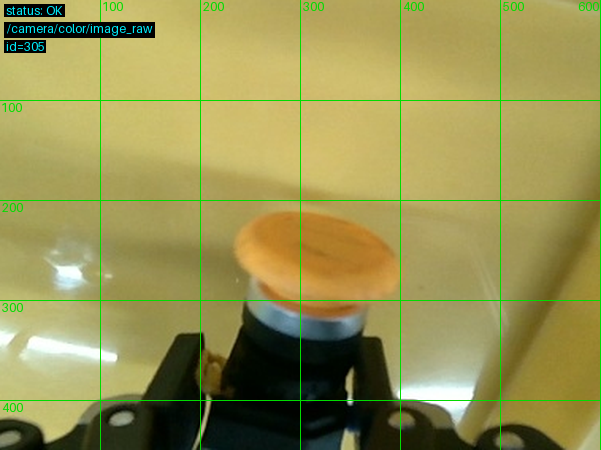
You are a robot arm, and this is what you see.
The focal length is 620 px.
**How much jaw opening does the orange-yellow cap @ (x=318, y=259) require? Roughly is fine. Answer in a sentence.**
From the image, the width of the orange-yellow cap @ (x=318, y=259) is estimated at 0.04 m.

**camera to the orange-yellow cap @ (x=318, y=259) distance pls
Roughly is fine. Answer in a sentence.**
The z-distance from the camera to the orange-yellow cap @ (x=318, y=259) is 0.14 m.

